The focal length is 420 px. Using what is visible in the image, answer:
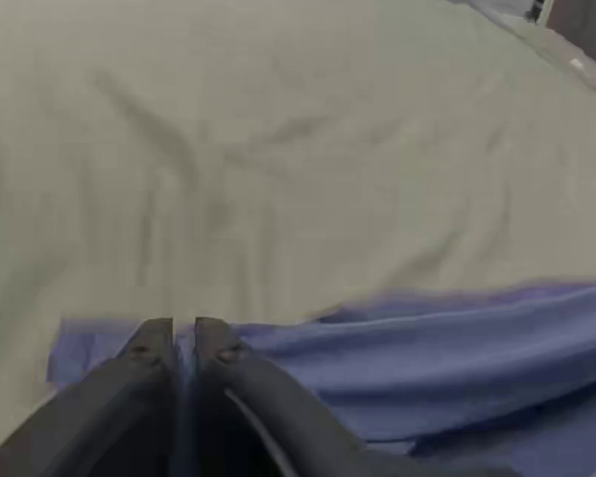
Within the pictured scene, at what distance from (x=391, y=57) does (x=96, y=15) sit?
16.74 inches

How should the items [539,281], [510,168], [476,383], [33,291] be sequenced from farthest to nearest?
[510,168]
[539,281]
[33,291]
[476,383]

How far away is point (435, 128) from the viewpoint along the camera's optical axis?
45.9cm

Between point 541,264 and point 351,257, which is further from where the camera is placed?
point 541,264

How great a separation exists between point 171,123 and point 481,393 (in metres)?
0.301

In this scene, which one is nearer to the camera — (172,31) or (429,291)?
(429,291)

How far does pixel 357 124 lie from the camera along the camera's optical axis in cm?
41.8

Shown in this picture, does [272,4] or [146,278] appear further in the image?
[272,4]

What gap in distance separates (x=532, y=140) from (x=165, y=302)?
0.508 meters

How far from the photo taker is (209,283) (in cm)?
24.7

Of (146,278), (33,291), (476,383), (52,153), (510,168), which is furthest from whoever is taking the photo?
(510,168)

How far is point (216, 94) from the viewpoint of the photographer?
38.9 centimetres

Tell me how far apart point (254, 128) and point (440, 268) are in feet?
0.638

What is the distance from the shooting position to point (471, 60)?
2.243ft

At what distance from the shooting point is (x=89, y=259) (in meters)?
0.230

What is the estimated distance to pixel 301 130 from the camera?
38.3 cm

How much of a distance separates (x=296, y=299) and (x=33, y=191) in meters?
0.188

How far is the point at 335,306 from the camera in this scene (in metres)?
0.264

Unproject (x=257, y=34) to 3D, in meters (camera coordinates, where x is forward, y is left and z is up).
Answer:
(0.521, 0.046, 0.269)

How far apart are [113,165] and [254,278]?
0.134 meters

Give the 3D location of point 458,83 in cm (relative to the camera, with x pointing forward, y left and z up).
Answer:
(58.3, -24.6, 21.1)

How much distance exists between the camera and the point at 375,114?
44.3 cm

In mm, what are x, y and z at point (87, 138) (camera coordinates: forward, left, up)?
(296, 164, 75)
